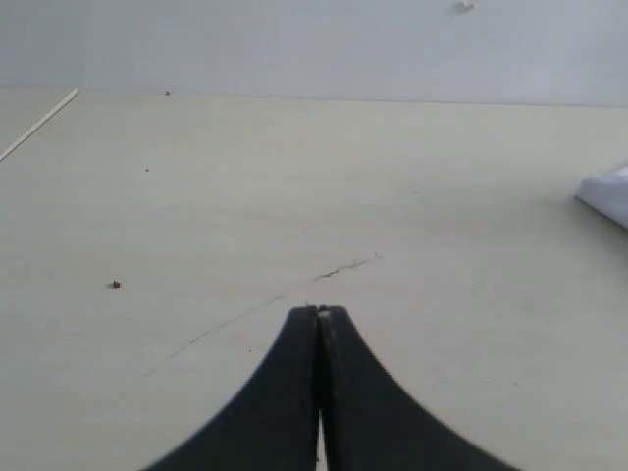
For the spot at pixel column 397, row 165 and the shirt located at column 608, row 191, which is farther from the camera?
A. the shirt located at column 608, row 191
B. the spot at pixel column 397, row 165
B.

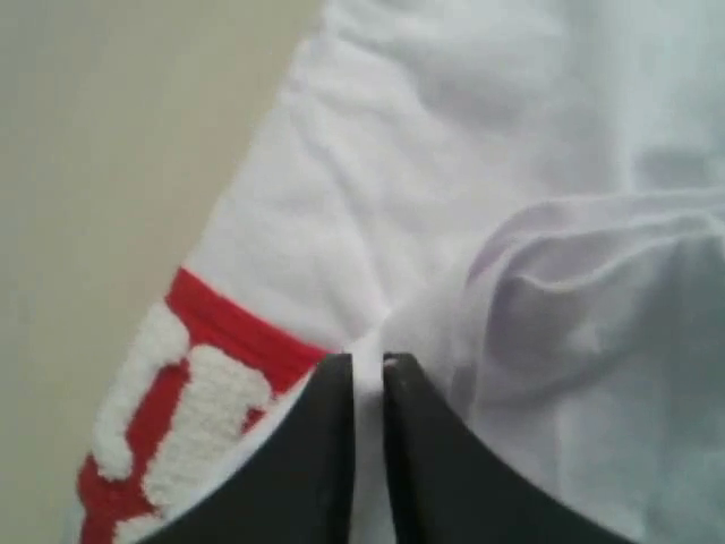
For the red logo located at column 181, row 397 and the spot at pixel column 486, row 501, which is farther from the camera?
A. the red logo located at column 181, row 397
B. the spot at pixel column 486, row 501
A.

